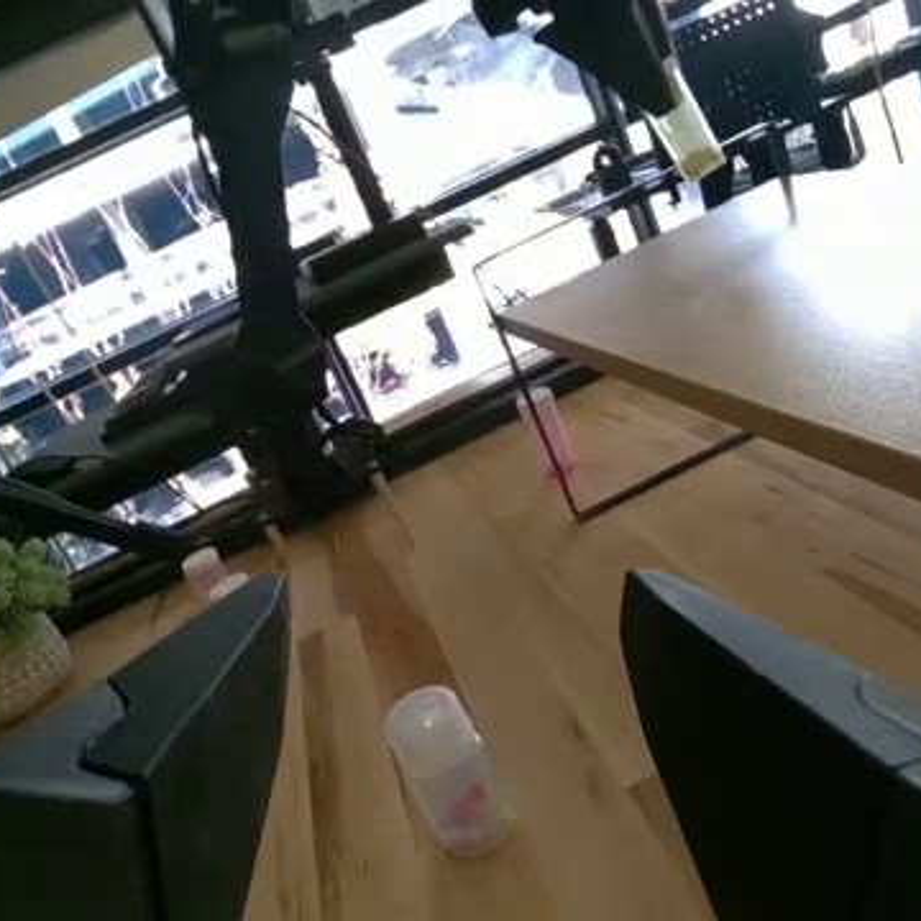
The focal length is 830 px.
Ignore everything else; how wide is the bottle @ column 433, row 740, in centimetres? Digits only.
3.0

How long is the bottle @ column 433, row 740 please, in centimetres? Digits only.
6.9

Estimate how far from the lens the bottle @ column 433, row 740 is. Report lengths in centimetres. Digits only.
31.6

